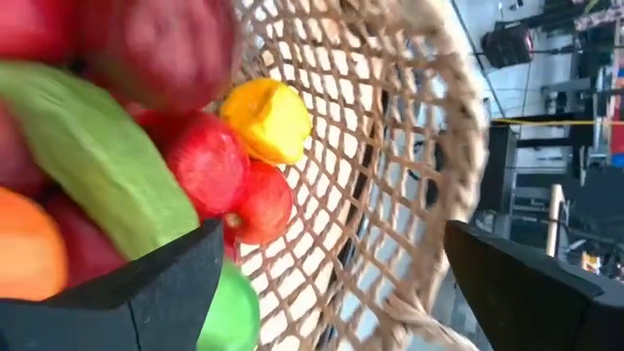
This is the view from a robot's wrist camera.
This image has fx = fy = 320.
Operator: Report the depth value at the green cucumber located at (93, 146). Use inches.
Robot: Approx. 5.8 in.
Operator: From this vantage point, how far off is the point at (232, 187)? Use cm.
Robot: Approx. 22.4 cm.
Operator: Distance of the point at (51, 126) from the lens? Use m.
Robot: Approx. 0.144 m.
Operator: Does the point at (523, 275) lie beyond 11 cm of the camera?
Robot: Nope.
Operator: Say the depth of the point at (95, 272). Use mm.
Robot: Approx. 170 mm.
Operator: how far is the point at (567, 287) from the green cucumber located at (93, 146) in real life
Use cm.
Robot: Approx. 17.9 cm.
